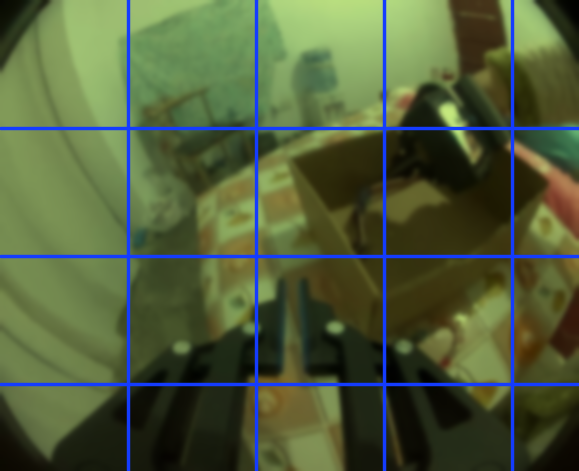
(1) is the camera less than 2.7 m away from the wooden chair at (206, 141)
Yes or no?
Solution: yes
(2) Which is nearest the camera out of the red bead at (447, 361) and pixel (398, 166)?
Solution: It's the red bead at (447, 361).
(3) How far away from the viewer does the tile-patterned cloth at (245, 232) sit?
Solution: 0.371 m, roughly.
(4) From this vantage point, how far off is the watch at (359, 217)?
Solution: About 0.310 m.
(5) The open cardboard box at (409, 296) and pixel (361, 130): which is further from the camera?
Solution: That's pixel (361, 130).
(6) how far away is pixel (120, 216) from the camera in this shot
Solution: 1.199 m from the camera.
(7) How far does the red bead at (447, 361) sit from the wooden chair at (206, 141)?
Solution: Roughly 1.280 m in a straight line.
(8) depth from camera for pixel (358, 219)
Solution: Somewhere near 0.313 m.
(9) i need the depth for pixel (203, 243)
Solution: Pixel (203, 243) sits about 0.407 m away.
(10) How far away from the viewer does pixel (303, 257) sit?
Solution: That's 0.304 m.
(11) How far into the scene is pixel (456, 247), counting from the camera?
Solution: Roughly 0.242 m from the viewpoint.
